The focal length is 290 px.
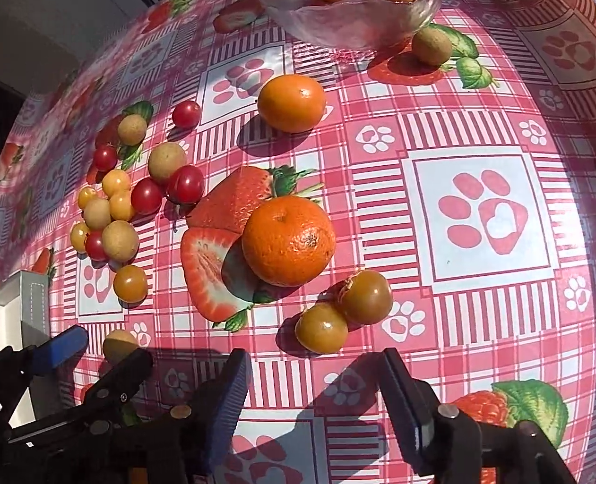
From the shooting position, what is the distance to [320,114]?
141 mm

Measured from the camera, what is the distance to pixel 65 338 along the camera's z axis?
151mm

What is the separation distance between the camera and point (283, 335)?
13.5 centimetres

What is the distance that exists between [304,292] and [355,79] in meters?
0.133

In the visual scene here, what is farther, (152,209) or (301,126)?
(152,209)

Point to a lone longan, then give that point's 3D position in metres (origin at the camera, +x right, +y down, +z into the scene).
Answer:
(432, 46), at (0.076, -0.120, 0.131)

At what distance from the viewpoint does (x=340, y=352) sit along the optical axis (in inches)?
4.94

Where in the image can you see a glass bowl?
(349, 21)

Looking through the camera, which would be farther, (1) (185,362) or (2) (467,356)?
(1) (185,362)

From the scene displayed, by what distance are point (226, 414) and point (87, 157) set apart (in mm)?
287

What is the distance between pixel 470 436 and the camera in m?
0.054

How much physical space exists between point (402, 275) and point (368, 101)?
0.335 ft

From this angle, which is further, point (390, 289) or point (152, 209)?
point (152, 209)

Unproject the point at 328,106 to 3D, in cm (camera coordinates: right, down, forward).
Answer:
(1.7, -8.1, 16.0)

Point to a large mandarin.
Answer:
[289,241]

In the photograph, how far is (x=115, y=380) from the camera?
0.374 feet

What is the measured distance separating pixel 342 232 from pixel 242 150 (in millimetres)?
79

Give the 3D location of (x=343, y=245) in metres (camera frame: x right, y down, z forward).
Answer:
(0.021, 0.001, 0.137)

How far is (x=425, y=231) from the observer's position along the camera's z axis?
128 mm

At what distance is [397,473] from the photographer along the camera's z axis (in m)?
0.101
